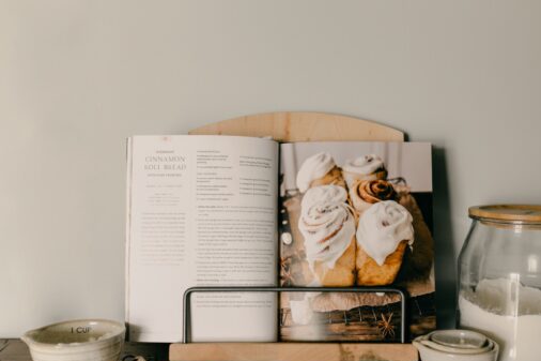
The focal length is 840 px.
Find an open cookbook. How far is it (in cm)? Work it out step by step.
Location: (278, 238)
Endpoints: (128, 238), (432, 242)
Size in pixels = sqrt((432 - 128)^2 + (242 - 238)^2) = 304 px
Physical size: about 38.1 cm
Distance from the camera = focal length * physical size / size in pixels = 840 * 38.1 / 304 = 105.3 cm
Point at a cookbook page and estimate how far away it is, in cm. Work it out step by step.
Location: (201, 236)
Endpoints: (199, 341), (203, 135)
Size in pixels = sqrt((203 - 199)^2 + (341 - 135)^2) = 206 px
Physical size: about 25.5 cm
Distance from the camera = focal length * physical size / size in pixels = 840 * 25.5 / 206 = 104.0 cm
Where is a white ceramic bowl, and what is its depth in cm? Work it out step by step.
Location: (76, 351)
Endpoints: (31, 357), (122, 344)
Size in pixels = sqrt((122 - 31)^2 + (357 - 344)^2) = 92 px
Physical size: about 10.5 cm
Distance from the camera = focal length * physical size / size in pixels = 840 * 10.5 / 92 = 95.9 cm
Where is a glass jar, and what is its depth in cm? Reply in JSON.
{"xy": [528, 288], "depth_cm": 103.4}
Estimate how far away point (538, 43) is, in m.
1.131
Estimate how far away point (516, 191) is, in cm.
114.2
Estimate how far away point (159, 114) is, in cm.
112.7
